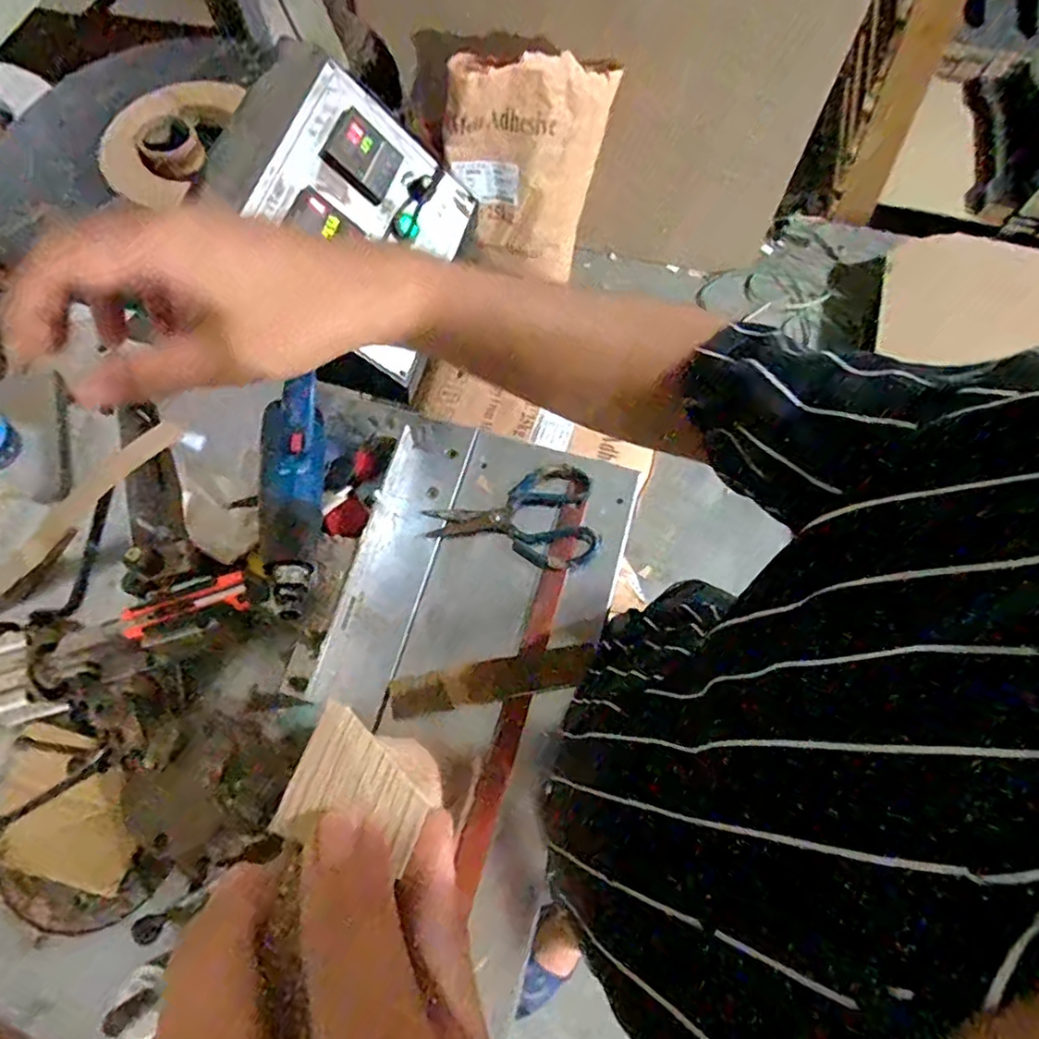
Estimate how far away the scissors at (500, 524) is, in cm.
78.1
